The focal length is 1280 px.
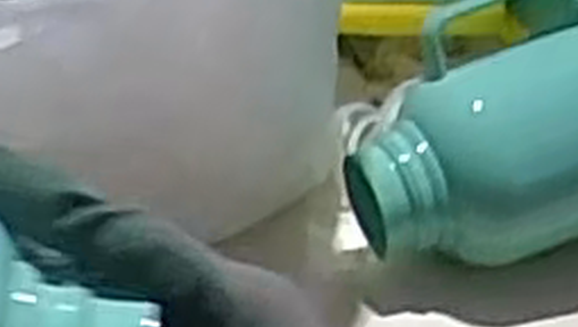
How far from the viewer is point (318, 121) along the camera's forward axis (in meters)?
0.852

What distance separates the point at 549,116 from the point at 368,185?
0.405 ft

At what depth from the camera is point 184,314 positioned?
381 millimetres

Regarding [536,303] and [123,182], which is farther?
[536,303]

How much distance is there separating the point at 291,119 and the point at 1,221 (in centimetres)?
45.6

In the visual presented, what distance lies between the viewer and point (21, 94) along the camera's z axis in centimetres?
64.8

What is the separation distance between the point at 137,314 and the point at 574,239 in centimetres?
50.5

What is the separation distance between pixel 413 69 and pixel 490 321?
265 millimetres

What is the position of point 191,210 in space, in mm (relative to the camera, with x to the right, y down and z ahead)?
(-60, 29, 786)

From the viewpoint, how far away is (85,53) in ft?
2.080

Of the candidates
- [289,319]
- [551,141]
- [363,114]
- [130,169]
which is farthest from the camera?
[363,114]

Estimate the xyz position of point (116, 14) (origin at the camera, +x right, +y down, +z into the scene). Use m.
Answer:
(-0.083, -0.071, 0.617)

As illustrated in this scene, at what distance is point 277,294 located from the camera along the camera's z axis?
15.99 inches

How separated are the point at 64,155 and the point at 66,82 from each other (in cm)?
5.9

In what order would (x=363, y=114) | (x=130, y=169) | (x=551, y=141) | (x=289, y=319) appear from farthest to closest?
(x=363, y=114)
(x=551, y=141)
(x=130, y=169)
(x=289, y=319)

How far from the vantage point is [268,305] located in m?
0.400

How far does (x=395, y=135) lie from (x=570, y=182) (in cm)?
11.3

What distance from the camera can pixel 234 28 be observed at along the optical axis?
2.256 ft

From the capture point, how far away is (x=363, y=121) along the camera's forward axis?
2.986 feet

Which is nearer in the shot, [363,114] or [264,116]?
[264,116]

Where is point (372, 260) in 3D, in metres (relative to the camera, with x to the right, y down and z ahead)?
(0.056, 0.064, 0.848)

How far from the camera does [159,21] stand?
2.093 ft

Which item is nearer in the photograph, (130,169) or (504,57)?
(130,169)
